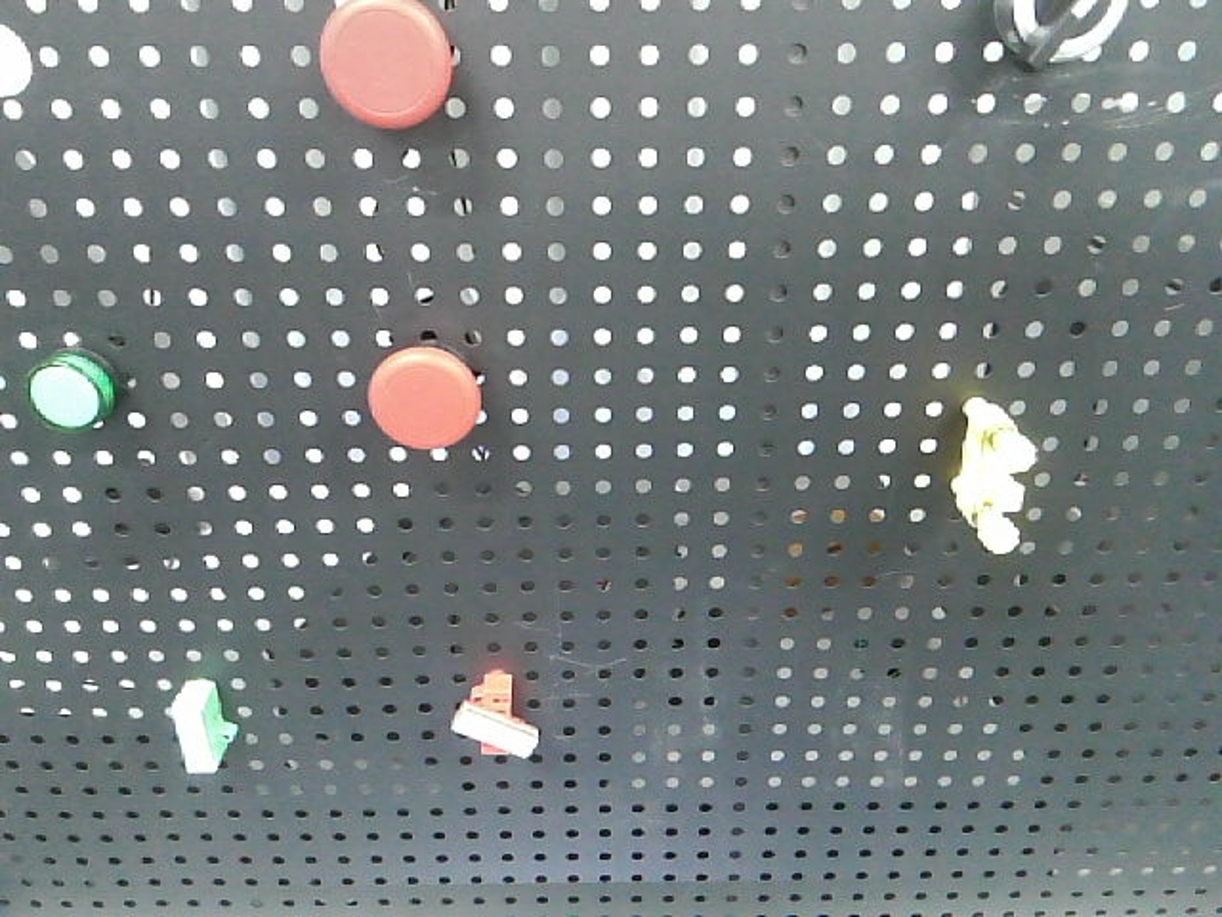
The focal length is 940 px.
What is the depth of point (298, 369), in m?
0.34
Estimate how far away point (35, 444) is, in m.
0.36
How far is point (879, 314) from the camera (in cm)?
34.1
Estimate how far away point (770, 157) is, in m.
0.32
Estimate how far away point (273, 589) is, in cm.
38.9
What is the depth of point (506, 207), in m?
0.32
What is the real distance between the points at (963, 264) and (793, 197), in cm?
6.8
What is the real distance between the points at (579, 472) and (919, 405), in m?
0.13
